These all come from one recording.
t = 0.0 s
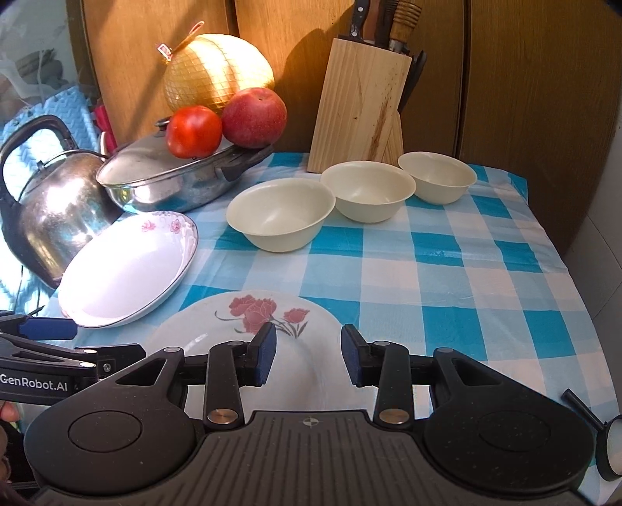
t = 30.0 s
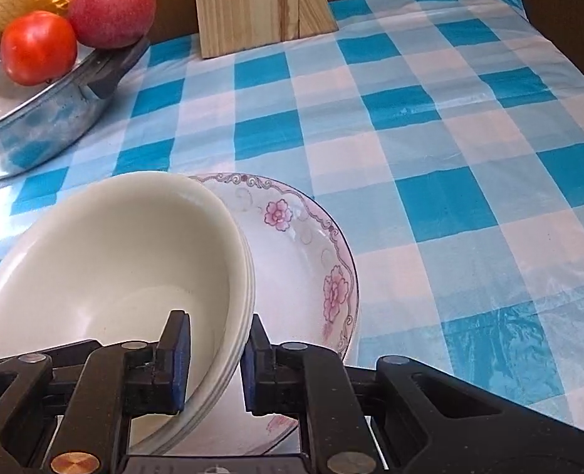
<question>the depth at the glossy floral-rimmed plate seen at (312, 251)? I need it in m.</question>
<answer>0.236m</answer>
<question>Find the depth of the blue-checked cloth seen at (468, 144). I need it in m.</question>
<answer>0.323m</answer>
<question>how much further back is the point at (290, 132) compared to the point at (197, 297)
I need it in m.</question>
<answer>0.219m</answer>
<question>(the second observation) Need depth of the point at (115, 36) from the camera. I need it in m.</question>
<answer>0.369m</answer>
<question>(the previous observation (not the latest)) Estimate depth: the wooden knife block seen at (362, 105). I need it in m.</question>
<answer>0.363m</answer>
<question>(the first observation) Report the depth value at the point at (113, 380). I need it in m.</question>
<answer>0.062m</answer>
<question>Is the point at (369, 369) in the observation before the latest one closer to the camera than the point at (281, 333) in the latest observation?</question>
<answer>Yes</answer>
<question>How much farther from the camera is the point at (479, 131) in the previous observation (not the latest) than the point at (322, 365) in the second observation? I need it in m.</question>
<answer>0.315m</answer>
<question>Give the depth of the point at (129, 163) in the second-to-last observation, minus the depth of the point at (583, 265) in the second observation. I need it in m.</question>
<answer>0.089m</answer>
